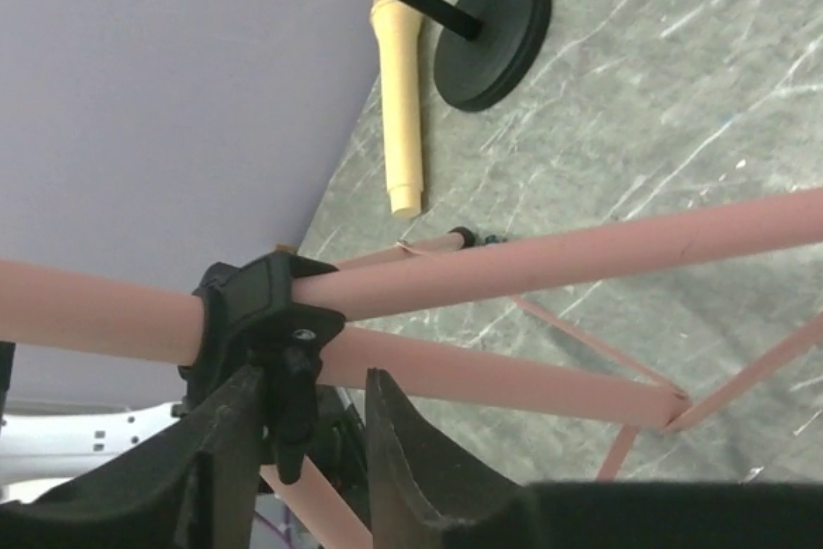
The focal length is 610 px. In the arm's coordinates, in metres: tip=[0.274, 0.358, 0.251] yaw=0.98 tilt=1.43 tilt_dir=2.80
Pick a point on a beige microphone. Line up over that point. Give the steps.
Beige microphone: pixel (398, 100)
Where the gripper would land: (800, 461)
Error right in the image ≈ -0.209 m
Error up in the image ≈ 0.337 m
Image right, in the arm's axes = (cos(yaw), sin(yaw)) = (cos(0.98), sin(0.98)) = (0.557, 0.830)
Image up, in the arm's axes = (-sin(yaw), cos(yaw)) = (-0.830, 0.557)
Move = error right · image right + error up · image up = -0.209 · (0.557, 0.830) + 0.337 · (-0.830, 0.557) = (-0.396, 0.014) m
New position = tip + move = (0.274, 0.358) + (-0.396, 0.014) = (-0.122, 0.372) m
Distance to move = √((-0.396)² + 0.014²) = 0.396 m
Lined up to begin with (within 0.02 m)? 0.396 ≥ 0.02, so no
